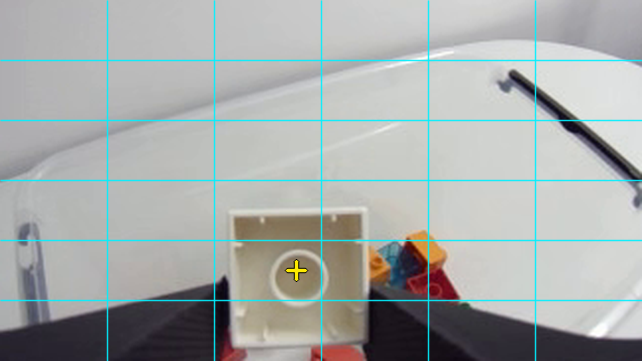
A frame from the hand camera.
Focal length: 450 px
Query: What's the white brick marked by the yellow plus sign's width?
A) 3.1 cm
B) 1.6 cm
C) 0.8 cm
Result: A)
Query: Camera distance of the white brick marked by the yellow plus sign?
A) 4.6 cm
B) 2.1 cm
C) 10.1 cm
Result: C)
